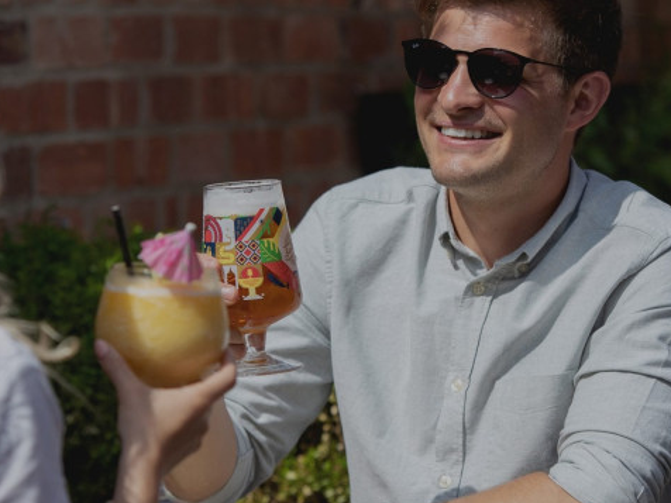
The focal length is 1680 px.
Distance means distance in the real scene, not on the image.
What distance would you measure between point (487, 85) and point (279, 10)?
2348mm

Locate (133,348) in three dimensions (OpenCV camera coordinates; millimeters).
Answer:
(-233, 112, 1935)

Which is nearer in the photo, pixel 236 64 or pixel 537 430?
pixel 537 430

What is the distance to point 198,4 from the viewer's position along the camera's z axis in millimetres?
4713

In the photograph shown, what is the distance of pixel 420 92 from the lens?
279cm

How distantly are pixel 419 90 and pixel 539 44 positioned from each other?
212 millimetres

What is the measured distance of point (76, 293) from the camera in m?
3.57

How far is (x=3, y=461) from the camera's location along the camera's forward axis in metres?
1.67

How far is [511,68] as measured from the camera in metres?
2.73

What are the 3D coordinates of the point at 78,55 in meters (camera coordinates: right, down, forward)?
(-0.66, -0.50, 4.31)

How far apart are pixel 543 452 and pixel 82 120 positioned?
6.72 feet

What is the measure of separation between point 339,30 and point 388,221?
240 cm

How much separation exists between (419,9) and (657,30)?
396 centimetres

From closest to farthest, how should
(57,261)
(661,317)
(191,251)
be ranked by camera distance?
(191,251) < (661,317) < (57,261)

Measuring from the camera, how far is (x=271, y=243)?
2.41m

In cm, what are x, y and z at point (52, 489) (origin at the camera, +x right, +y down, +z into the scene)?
(-29, 24, 170)

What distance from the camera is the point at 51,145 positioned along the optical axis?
4.21 metres

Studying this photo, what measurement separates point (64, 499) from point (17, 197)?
8.01 ft

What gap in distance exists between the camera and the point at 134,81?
4.49 m

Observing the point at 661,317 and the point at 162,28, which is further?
the point at 162,28

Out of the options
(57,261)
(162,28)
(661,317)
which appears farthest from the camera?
(162,28)

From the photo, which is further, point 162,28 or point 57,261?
point 162,28

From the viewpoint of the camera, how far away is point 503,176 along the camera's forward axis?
273 centimetres
